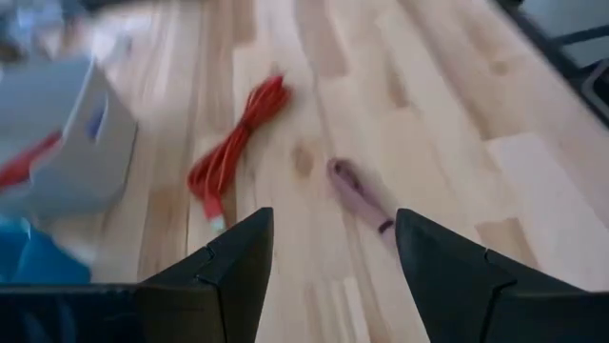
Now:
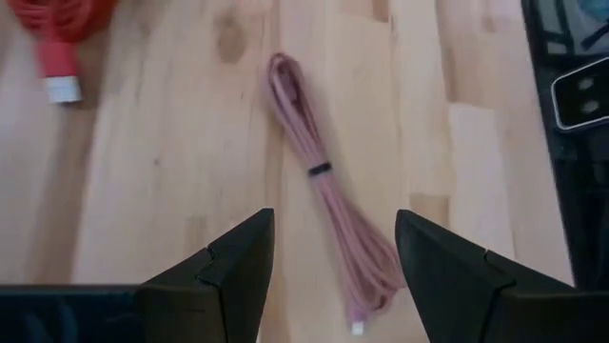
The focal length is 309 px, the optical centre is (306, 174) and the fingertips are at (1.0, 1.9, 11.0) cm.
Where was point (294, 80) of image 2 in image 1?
[348, 171]
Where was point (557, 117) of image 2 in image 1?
[606, 110]
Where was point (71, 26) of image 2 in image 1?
[217, 188]
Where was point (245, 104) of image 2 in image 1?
[322, 200]
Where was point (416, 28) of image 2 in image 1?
[434, 99]
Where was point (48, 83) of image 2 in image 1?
[211, 223]
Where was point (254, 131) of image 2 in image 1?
[333, 215]
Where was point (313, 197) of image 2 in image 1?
[387, 248]
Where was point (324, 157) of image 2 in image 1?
[386, 216]
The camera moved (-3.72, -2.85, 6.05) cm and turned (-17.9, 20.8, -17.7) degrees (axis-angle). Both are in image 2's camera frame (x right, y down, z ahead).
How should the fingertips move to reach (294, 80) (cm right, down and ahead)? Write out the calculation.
In image 1: (348, 171)
Lens distortion: small
Without the rotation = (348, 171) rotated by (17.9, -20.8, 17.7) degrees = (249, 66)
Shift in x = 249 - 294 = -45 px
Pixels from centre = 249 - 306 = -57 px
Depth = (focal length * move right - pixels from centre * move ahead) / shift = (309 * (-3.72) - (-57) * 6.05) / (-45) = (-1149.48 - (-344.85)) / (-45) = -804.63 / (-45) = 17.9 cm
Right of the camera = (x - centre x) * depth / focal length = (294 - 306) * 17.9 / 309 = -0.7 cm
Down from the camera = (y - centre y) * depth / focal length = (80 - 174) * 17.9 / 309 = -5.4 cm
From the fingertips = (right, down, depth) - fingertips = (-0.7, -5.4, 17.9) - (1.0, 1.9, 11.0) = (-1.7, -7.3, 6.9) cm
Would the fingertips close on that exact spot? no
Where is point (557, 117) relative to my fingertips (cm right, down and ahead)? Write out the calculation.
In image 1: (606, 110)
Lens distortion: small
Without the rotation = (606, 110) rotated by (17.9, -20.8, 17.7) degrees = (468, 96)
Shift in x = 468 - 557 = -89 px
Pixels from centre = 468 - 306 = 162 px
Depth = (focal length * move right - pixels from centre * move ahead) / shift = (309 * (-3.72) - 162 * 6.05) / (-89) = (-1149.48 - 980.1) / (-89) = -2129.58 / (-89) = 23.9 cm
Right of the camera ≈ 19.6 cm
Down from the camera ≈ -4.4 cm
From the fingertips = (right, down, depth) - fingertips = (19.6, -4.4, 23.9) - (1.0, 1.9, 11.0) = (18.6, -6.3, 12.9) cm
Would the fingertips close on that exact spot? no
